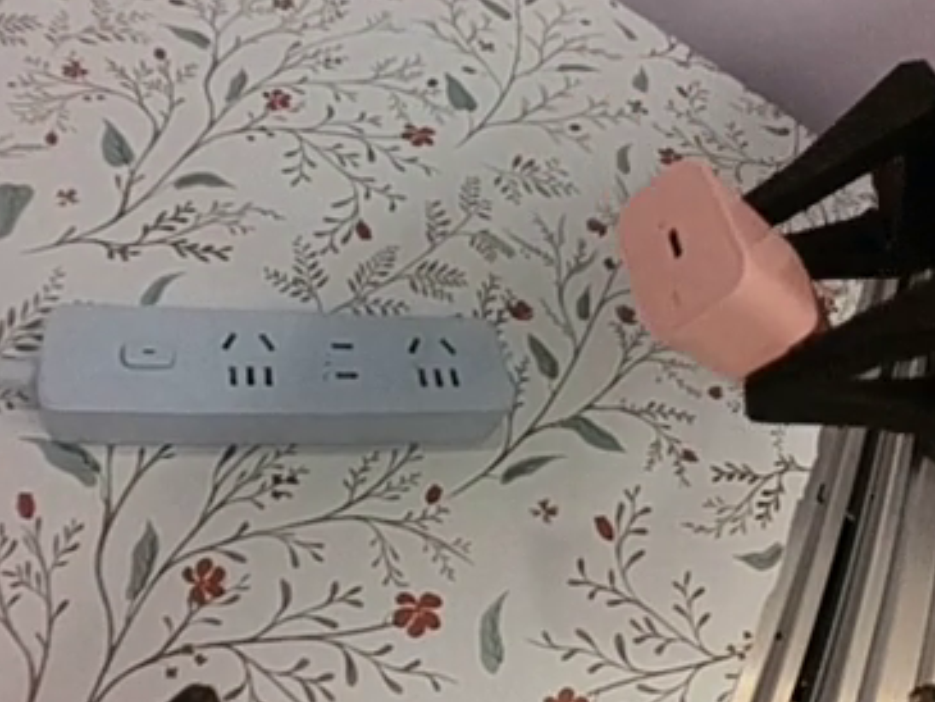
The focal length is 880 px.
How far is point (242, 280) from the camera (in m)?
0.344
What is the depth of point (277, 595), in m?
0.270
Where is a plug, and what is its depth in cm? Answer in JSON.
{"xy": [726, 295], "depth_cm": 17.4}
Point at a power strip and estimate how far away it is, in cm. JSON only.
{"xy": [134, 375], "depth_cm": 26.8}
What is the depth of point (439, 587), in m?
0.296
